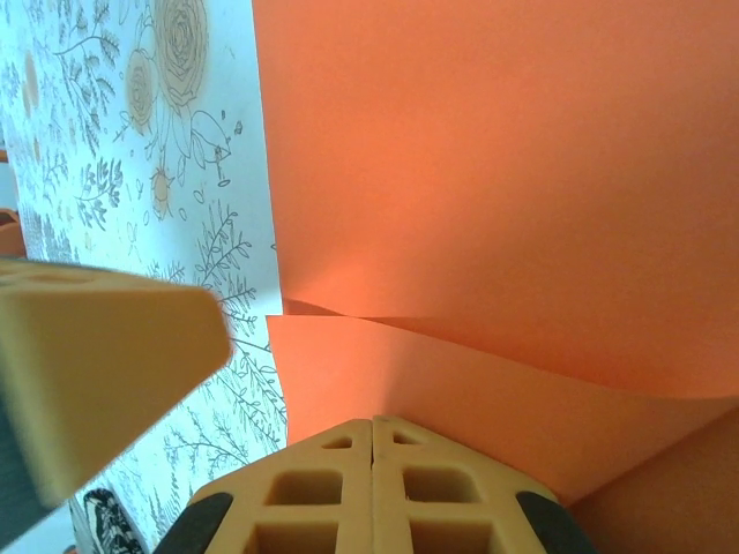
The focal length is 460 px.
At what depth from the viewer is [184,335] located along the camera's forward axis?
0.09 m

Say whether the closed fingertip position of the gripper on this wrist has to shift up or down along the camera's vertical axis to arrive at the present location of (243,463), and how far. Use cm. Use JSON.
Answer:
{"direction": "down", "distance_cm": 2.9}

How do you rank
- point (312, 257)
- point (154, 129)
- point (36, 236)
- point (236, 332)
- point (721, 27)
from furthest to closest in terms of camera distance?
point (36, 236)
point (154, 129)
point (236, 332)
point (312, 257)
point (721, 27)

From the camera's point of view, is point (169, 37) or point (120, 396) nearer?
point (120, 396)

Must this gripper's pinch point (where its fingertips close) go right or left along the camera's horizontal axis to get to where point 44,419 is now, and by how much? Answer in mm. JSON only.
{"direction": "left", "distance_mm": 50}

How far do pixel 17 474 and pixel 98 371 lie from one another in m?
0.02

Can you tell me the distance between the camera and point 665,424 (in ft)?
0.18

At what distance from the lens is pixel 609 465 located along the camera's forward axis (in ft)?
0.20

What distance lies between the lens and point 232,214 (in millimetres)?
130

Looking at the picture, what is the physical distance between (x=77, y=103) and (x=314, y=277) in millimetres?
215

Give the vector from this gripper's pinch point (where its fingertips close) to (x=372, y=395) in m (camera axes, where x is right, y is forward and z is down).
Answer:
(0.000, 0.001, -0.009)

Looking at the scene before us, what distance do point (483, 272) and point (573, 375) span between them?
20 millimetres

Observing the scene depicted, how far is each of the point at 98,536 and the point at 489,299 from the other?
0.39m

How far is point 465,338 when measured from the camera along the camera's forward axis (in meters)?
0.08

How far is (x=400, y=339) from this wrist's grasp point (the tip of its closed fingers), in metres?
0.02

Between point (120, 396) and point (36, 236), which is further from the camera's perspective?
point (36, 236)

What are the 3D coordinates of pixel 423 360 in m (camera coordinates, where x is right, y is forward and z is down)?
(0.010, 0.083, 0.015)

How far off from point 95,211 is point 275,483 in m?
0.23

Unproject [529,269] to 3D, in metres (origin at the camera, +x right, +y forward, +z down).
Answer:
(0.023, 0.066, -0.001)

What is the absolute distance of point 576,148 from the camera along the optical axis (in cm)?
5.8

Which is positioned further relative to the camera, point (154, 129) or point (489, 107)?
point (154, 129)

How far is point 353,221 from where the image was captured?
91 mm

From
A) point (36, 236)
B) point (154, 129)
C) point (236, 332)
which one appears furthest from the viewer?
point (36, 236)

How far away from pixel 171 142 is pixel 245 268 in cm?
5.9

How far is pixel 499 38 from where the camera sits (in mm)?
63

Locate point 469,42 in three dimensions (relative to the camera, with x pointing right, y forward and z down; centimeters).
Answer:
(1.4, 6.6, -3.4)

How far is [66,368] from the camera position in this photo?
0.229 feet
